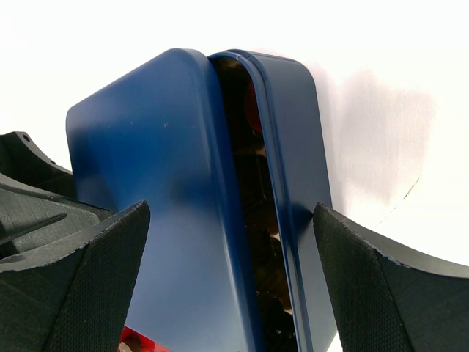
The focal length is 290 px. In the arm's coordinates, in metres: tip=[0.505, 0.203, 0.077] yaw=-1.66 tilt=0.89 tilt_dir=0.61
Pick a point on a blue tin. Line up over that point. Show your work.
Blue tin: at (297, 147)
Spot straight below the gripper: (230, 210)
Gap right in the picture ≈ 0.026 m
Gap up in the picture ≈ 0.033 m
Picture right, in the arm's axes = (cos(yaw), sin(yaw)) = (cos(-1.66), sin(-1.66)) = (-0.089, -0.996)
Picture up, in the arm's axes = (-sin(yaw), cos(yaw)) = (0.996, -0.089)
Move = gap right · picture right + gap up · picture up = 0.026 · (-0.089, -0.996) + 0.033 · (0.996, -0.089) = (0.031, -0.029) m
Goal = tip + move = (0.505, 0.203) + (0.031, -0.029) = (0.536, 0.174) m
Length of the move = √(0.031² + (-0.029)²) = 0.042 m
Lined up before moving (within 0.02 m)? 0.042 ≥ 0.02, so no
